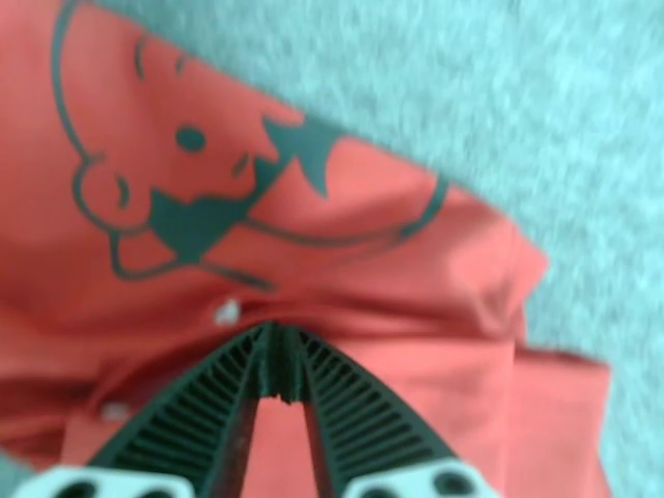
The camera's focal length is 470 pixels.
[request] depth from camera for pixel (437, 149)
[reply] About 0.17 m
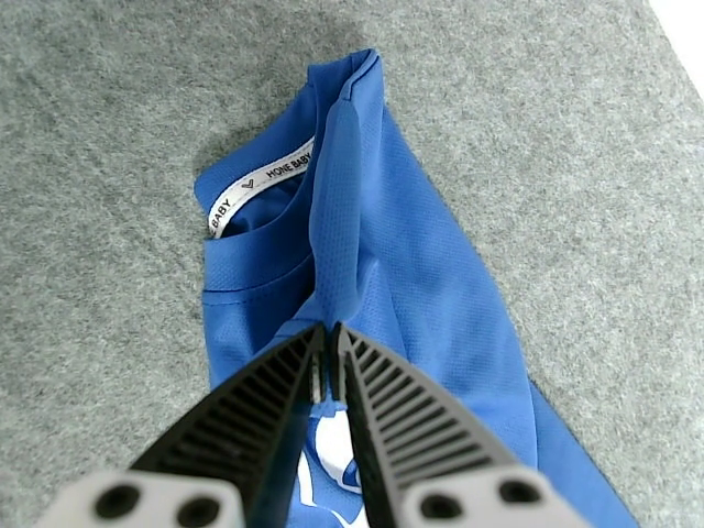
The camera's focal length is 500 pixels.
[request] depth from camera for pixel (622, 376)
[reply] About 0.27 m
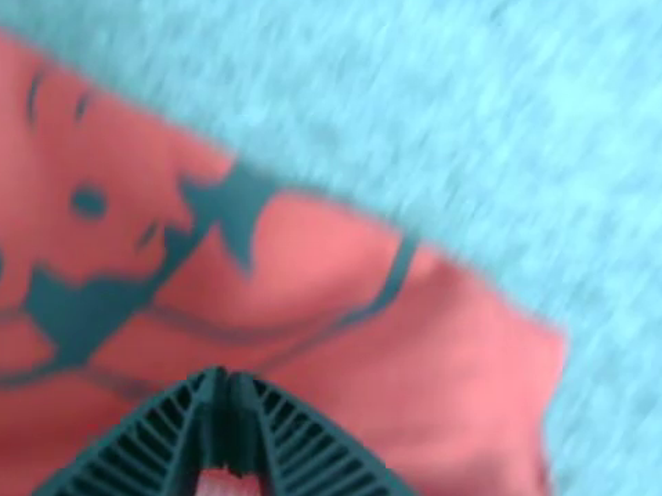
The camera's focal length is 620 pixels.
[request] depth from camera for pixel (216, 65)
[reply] About 0.18 m
